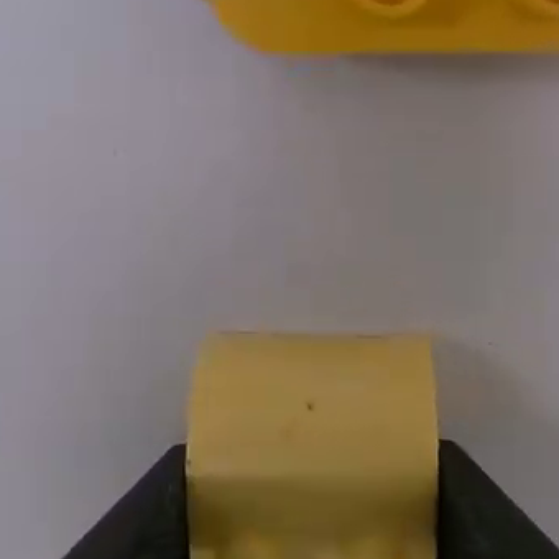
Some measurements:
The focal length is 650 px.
Which gripper-frame move puts the fingers right at the pale yellow block at [313, 441]? Report lengths in inches. 0.0in left; 0.6in up; 0.4in back
